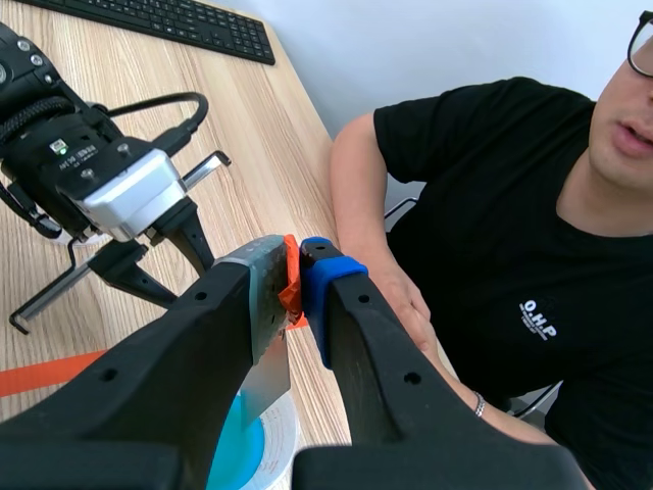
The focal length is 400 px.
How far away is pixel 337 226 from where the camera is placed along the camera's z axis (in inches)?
22.78

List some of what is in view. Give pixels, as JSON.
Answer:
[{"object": "cord", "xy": [291, 289]}, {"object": "plate", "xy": [268, 380]}]

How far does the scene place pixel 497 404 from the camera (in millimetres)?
672

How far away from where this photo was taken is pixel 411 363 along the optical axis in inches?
2.71

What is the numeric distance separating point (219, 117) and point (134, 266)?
404 mm

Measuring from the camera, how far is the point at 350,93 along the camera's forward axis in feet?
2.89

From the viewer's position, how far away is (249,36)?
73.6cm

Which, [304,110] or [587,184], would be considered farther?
[304,110]

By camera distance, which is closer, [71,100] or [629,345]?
[71,100]

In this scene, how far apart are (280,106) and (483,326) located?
0.48m

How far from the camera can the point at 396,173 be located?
25.17 inches

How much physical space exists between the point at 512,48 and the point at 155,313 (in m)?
0.74

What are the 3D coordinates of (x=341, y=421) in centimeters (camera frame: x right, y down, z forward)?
(0.9, 18.8, 42.0)

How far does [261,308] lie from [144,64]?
604 millimetres

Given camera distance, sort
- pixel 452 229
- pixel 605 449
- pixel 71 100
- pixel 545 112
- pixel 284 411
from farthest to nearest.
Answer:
pixel 452 229
pixel 545 112
pixel 605 449
pixel 284 411
pixel 71 100

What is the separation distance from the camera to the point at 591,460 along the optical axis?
457 mm

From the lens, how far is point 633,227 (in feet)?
1.49

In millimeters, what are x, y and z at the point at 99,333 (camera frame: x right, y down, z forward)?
(-209, 81, 355)
